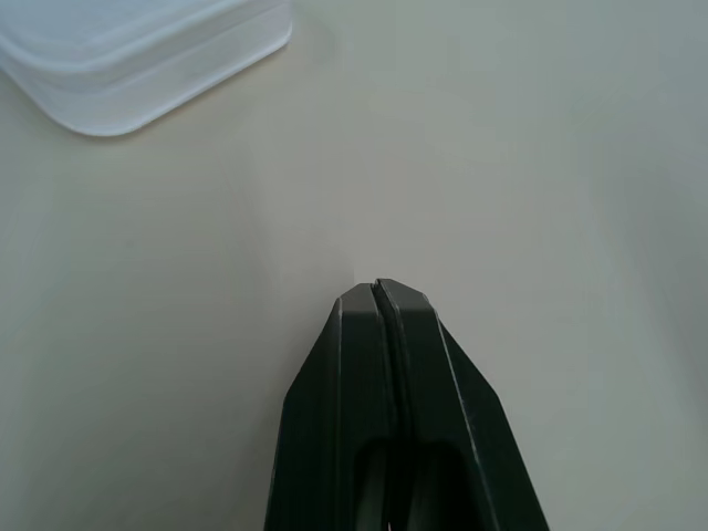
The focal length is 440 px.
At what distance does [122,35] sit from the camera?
0.307ft

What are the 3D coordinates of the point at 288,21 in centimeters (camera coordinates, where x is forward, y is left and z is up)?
(12.7, 1.8, 7.1)

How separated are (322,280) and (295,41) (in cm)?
8.4

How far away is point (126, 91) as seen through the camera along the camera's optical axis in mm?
101

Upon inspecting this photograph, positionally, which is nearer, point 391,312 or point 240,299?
point 391,312

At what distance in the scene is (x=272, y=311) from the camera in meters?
0.100

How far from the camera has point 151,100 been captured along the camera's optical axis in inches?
4.29

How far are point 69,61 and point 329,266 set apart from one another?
0.231 feet

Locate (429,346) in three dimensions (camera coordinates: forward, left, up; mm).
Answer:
(66, -12, -12)

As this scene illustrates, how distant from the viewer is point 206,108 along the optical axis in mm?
122

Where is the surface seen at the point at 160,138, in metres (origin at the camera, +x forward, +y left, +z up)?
(0.117, 0.050, 0.034)

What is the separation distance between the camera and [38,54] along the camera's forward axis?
0.089 m

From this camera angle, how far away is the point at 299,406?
0.061m

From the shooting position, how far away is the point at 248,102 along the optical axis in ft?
0.412

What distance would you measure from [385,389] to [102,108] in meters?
0.093

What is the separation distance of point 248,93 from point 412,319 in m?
0.091

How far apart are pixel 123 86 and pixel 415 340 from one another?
0.288ft

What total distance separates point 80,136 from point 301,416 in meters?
0.099

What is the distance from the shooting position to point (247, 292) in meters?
0.101

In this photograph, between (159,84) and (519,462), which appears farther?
(159,84)

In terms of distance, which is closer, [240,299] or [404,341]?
[404,341]
